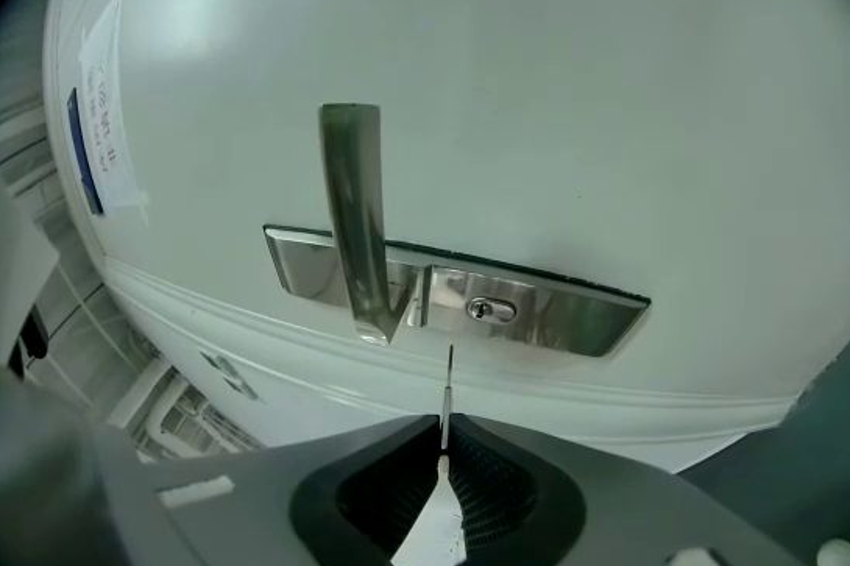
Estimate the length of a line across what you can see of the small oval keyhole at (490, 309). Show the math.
Actual size ~ 3.9 cm
Edges: (465, 307), (516, 313)
Apparent size = sqrt((516 - 465)**2 + (313 - 307)**2) = 51 px
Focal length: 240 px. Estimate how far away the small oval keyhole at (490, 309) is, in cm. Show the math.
Depth = focal length * actual size / apparent size = 240 * 3.9 / 51 = 18.4 cm
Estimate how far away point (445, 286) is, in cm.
17.1
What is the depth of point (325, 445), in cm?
6.4
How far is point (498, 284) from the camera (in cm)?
16.3
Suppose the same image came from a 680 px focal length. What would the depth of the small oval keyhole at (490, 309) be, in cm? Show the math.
Depth = focal length * actual size / apparent size = 680 * 3.9 / 51 = 52.0 cm
